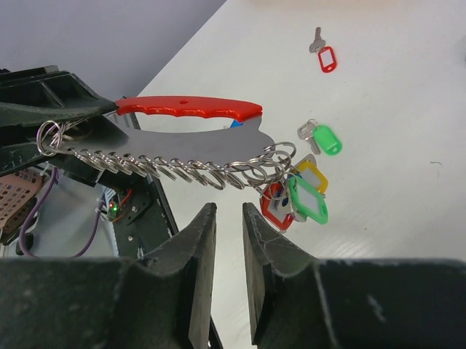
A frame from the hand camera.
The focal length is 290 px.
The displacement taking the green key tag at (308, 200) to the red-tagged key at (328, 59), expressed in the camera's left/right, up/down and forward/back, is 99 millimetres right, 182 millimetres up and 263 millimetres forward.
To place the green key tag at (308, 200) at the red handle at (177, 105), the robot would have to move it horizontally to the left in the image.
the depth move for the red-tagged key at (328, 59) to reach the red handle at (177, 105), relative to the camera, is closer
